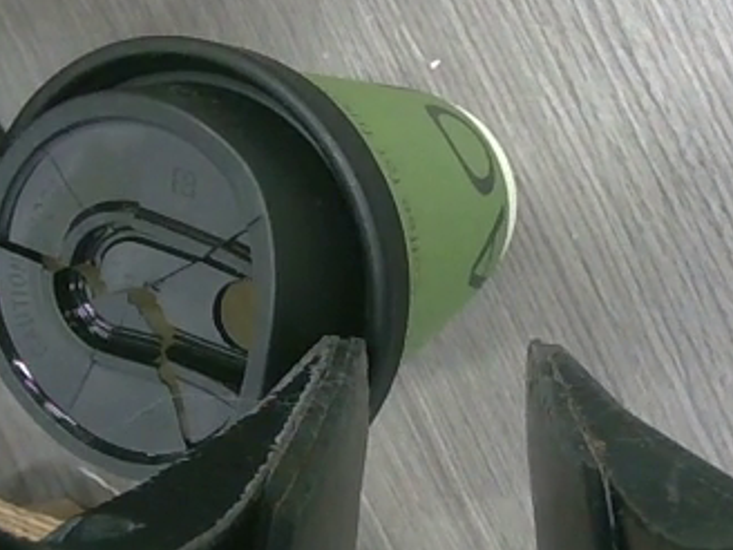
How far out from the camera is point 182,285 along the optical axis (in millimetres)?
149

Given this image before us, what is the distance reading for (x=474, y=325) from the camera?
262 mm

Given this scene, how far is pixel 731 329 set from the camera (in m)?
0.226

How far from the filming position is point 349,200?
0.470 feet

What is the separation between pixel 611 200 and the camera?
0.234m

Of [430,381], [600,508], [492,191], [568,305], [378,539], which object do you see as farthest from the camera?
[378,539]

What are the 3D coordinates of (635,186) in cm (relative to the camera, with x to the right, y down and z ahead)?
(7.3, -2.4, 23.0)

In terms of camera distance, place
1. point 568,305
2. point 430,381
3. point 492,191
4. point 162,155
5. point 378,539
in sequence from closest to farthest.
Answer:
1. point 162,155
2. point 492,191
3. point 568,305
4. point 430,381
5. point 378,539

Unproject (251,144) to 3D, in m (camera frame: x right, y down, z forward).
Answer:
(-0.017, -0.020, 0.137)

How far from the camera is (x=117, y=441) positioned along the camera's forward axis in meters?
0.160

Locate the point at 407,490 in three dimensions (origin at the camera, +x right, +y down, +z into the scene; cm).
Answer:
(1.4, 7.0, 28.7)

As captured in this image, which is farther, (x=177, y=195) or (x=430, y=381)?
(x=430, y=381)

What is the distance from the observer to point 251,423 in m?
0.107

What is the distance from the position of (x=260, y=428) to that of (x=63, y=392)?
2.80 inches

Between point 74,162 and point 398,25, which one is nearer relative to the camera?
point 74,162

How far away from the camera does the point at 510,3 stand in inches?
9.29

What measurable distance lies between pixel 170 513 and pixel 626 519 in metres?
0.040

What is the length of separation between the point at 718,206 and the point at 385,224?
0.383 feet

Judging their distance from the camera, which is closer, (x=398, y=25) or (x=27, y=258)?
(x=27, y=258)

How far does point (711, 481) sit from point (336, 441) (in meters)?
0.045

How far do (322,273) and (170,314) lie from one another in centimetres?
2.9

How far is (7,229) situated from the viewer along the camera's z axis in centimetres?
16.4

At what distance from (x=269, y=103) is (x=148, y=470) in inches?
2.59
